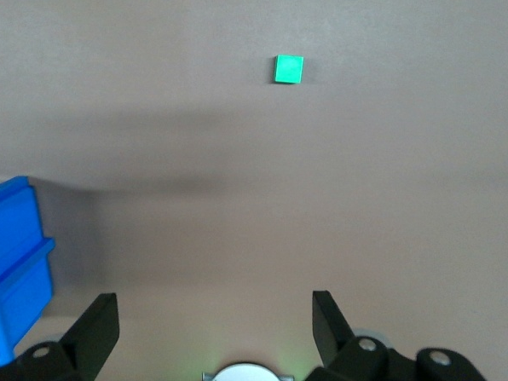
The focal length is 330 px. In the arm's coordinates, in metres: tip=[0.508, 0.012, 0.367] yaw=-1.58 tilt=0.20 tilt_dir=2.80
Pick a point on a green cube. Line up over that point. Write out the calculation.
Green cube: at (289, 67)
Going straight down, the gripper lands at: (242, 145)
Gap right in the picture: about 0.066 m
Gap up in the picture: about 0.116 m
Picture right, in the arm's axes = (cos(yaw), sin(yaw)) = (cos(-1.58), sin(-1.58)) = (-0.009, -1.000)
Picture up, in the arm's axes = (-sin(yaw), cos(yaw)) = (1.000, -0.009)
Move = gap right * picture right + gap up * picture up = 0.066 * (-0.009, -1.000) + 0.116 * (1.000, -0.009) = (0.115, -0.067) m
Target = tip + move = (0.508, 0.012) + (0.115, -0.067) = (0.623, -0.055) m
Distance to move = sqrt(0.115^2 + (-0.067)^2) = 0.133 m
Lined up already (within 0.02 m)? 0.133 >= 0.02, so no
